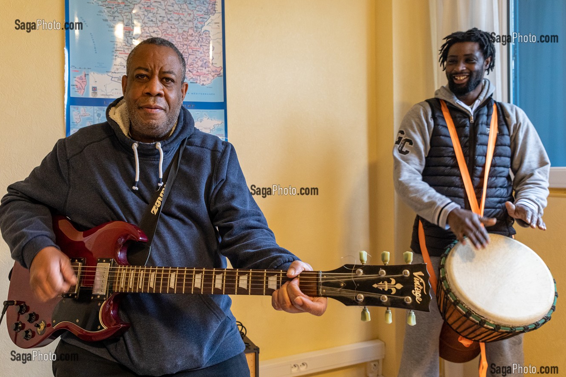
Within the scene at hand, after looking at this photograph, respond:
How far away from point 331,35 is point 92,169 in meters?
1.71

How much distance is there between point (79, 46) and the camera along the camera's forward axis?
215 centimetres

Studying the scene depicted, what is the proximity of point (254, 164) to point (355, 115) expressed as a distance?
73cm

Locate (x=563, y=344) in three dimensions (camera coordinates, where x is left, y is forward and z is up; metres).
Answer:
(-1.37, 2.18, -0.76)

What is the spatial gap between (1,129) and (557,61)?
2.80 metres

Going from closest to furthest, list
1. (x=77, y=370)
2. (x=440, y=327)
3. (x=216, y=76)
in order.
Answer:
(x=77, y=370) < (x=440, y=327) < (x=216, y=76)

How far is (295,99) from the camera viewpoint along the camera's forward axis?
258cm

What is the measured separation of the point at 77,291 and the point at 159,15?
150cm

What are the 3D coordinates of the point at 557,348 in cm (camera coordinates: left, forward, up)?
(-136, 221, -79)

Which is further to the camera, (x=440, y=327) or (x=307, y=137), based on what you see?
(x=307, y=137)

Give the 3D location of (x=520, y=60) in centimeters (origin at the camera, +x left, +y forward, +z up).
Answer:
(-135, 253, 73)

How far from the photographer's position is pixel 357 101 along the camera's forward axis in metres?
2.75

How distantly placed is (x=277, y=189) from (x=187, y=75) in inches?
31.1

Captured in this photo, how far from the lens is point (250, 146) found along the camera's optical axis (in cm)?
248

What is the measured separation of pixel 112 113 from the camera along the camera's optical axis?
1631mm

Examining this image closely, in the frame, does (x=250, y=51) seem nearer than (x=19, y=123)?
No

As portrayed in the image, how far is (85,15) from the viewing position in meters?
2.16

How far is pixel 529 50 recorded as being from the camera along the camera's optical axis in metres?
2.49

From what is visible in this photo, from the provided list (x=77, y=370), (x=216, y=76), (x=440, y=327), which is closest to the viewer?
(x=77, y=370)

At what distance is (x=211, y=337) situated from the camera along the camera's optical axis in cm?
140

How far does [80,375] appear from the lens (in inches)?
52.3

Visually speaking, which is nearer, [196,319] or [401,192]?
[196,319]

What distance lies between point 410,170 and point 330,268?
88cm
